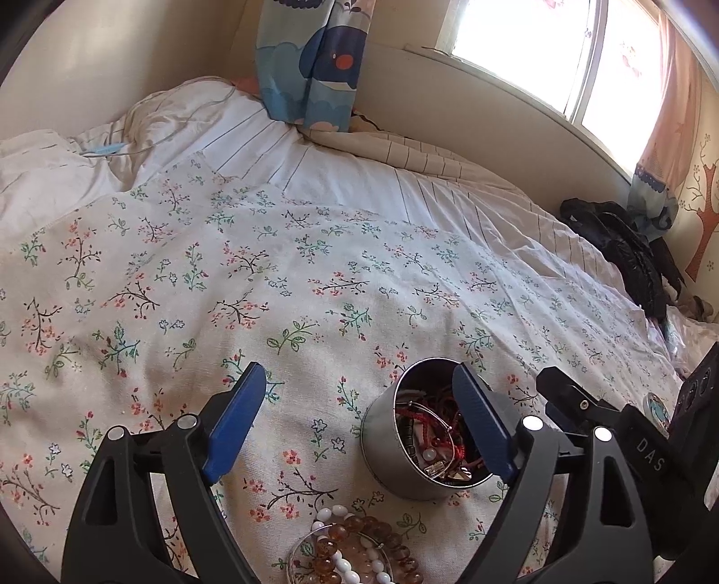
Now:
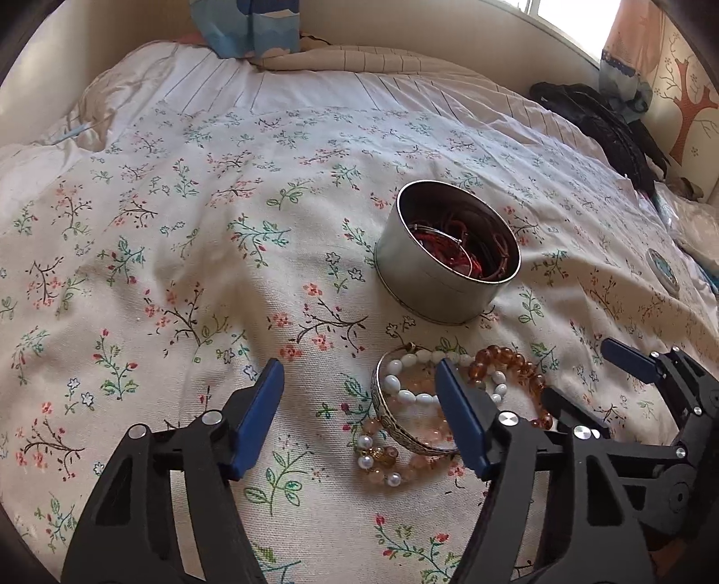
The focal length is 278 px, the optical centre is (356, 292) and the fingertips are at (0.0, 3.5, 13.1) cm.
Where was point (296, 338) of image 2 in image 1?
[267, 505]
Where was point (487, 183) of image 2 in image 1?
[498, 344]
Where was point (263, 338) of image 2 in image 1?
[236, 493]
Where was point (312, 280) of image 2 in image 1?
[294, 446]
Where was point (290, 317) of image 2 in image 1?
[265, 485]
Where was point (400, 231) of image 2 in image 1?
[391, 414]
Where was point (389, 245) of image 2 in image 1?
[378, 420]
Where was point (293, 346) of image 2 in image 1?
[263, 511]
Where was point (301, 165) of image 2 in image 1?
[313, 294]
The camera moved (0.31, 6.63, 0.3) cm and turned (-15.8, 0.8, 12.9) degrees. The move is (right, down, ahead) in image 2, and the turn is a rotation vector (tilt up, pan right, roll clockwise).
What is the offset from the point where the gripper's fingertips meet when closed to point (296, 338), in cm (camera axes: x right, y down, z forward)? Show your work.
Match in image 1: (267, 505)
Lens distortion: too large to triangulate
Depth by eye ≈ 13.8 cm
Right of the camera ≈ -3.1 cm
Down from the camera ≈ 2.4 cm
From the fingertips = (right, down, depth) − fingertips = (-3.1, 2.4, 13.8) − (0.0, 3.5, 13.1) = (-3.1, -1.1, 0.7) cm
If I closed now, would that point be between the fingertips? maybe
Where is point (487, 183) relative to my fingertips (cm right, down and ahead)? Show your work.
Match in image 1: (498, 344)
Lens distortion: too large to triangulate
Depth by eye ≈ 26.1 cm
Right of the camera ≈ 14.2 cm
Down from the camera ≈ -11.9 cm
From the fingertips = (right, down, depth) − fingertips = (14.2, -11.9, 26.1) − (0.0, 3.5, 13.1) = (14.2, -15.4, 13.0) cm
If I closed now, would that point be between the fingertips? no
